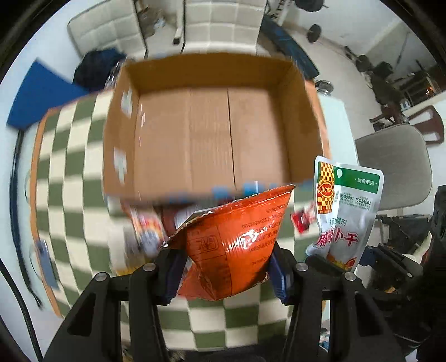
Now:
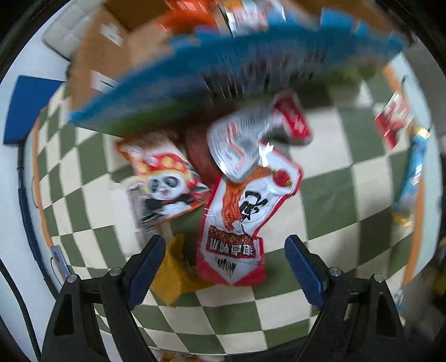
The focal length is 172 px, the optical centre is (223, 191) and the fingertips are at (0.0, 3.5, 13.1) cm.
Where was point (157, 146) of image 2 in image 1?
[146, 210]
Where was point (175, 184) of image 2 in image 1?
[153, 236]
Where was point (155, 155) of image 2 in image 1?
[144, 216]
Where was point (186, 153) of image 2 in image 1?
[161, 219]
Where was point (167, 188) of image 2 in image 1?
[149, 238]
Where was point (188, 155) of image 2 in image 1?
[162, 220]
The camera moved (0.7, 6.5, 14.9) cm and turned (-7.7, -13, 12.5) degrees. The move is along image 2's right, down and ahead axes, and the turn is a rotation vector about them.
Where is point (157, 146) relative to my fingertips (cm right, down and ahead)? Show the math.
In image 1: (146, 210)
Lens distortion: too large to triangulate
Estimated depth ≈ 19.8 cm
Right of the camera ≈ -8.3 cm
Down from the camera ≈ -5.7 cm
Offset = (right, down, depth) − fingertips = (-8.3, -5.7, 19.8) − (0.0, 3.5, 13.1) = (-8.3, -9.2, 6.7) cm
Would closing now pinch that exact spot? no
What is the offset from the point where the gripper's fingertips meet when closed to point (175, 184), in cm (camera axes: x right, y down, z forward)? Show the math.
In image 1: (153, 236)
Lens distortion: too large to triangulate
Estimated depth ≈ 19.7 cm
Right of the camera ≈ -5.7 cm
Down from the camera ≈ -0.8 cm
Offset = (right, down, depth) − fingertips = (-5.7, -0.8, 19.7) − (0.0, 3.5, 13.1) = (-5.7, -4.3, 6.6) cm
Would closing now pinch that exact spot? no
